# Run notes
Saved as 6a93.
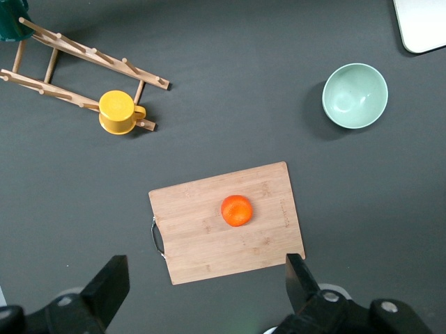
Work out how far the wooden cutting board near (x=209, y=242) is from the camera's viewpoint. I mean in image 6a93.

647 mm

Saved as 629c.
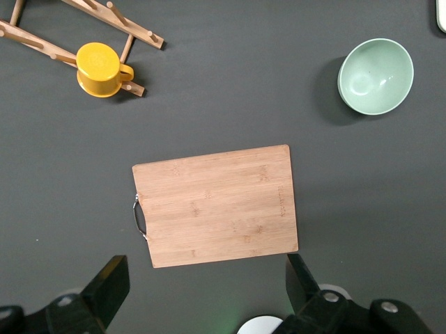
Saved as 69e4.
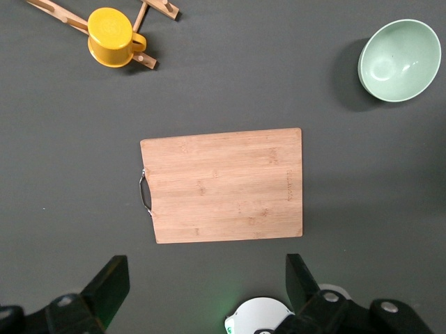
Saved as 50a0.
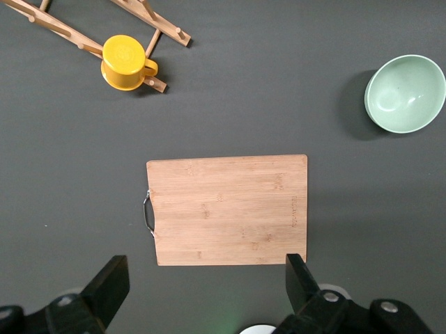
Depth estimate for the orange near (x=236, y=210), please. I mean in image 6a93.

580 mm

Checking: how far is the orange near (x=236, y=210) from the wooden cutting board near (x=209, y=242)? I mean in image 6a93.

127 mm

